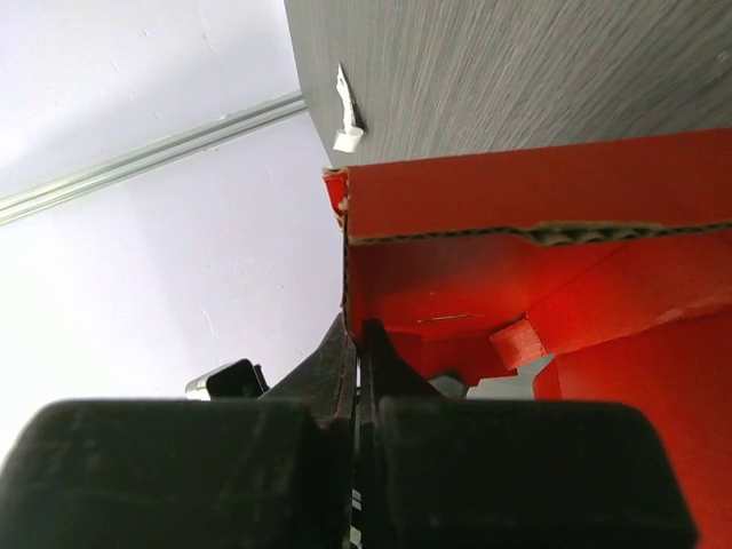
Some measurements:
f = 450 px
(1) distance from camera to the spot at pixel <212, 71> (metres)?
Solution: 0.640 m.
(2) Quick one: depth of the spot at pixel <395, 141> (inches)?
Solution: 12.5 in.
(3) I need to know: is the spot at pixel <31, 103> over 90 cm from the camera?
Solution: Nope.
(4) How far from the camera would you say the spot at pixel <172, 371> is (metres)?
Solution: 0.745 m.
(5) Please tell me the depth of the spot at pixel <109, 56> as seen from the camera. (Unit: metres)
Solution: 0.542 m.
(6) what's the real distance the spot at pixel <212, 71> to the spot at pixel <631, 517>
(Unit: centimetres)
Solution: 72.5 cm.
